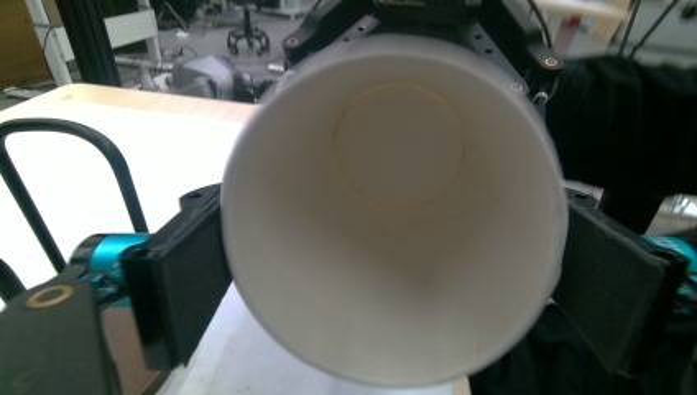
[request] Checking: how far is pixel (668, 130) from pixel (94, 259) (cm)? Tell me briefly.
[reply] The distance from pixel (668, 130) to pixel (94, 259) is 39.9 cm.
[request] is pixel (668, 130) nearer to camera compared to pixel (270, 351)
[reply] no
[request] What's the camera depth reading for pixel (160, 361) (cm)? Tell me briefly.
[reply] The camera's distance to pixel (160, 361) comes out to 6.9 cm.
